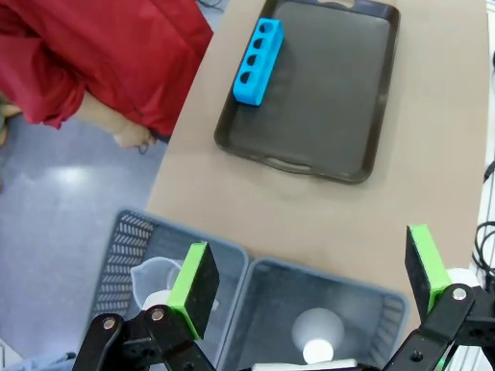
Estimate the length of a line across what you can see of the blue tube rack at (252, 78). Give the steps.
True size: about 6.0 cm
Opposite edges: (244, 56), (273, 66)
Size in the image = sqrt((273 - 244)^2 + (66 - 56)^2) = 31 px
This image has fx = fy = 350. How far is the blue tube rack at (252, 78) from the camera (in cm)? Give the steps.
Distance = focal length * true size / size in the image = 350 * 6.0 / 31 = 67.7 cm
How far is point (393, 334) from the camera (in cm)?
41.4
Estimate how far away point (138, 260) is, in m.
0.57
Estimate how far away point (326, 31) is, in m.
0.70
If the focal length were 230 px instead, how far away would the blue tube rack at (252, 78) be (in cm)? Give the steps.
Distance = focal length * true size / size in the image = 230 * 6.0 / 31 = 44.5 cm
